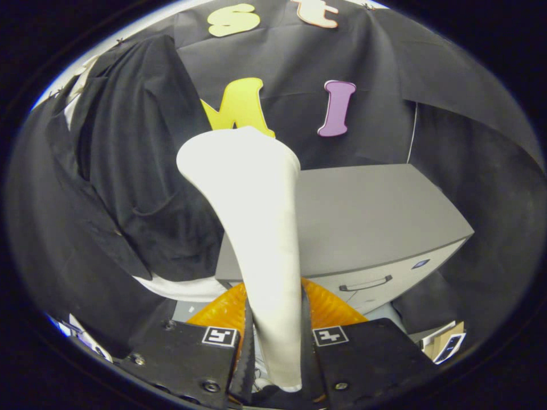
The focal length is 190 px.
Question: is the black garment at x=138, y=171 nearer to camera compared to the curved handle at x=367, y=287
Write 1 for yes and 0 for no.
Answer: 1

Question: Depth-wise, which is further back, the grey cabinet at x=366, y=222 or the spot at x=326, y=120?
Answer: spot at x=326, y=120

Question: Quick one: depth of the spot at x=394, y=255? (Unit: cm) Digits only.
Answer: 25.0

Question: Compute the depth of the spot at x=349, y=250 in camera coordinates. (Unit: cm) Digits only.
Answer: 27.9

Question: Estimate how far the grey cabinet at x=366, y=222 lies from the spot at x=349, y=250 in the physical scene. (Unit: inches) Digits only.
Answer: 3.3

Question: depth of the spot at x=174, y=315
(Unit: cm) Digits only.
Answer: 106.5

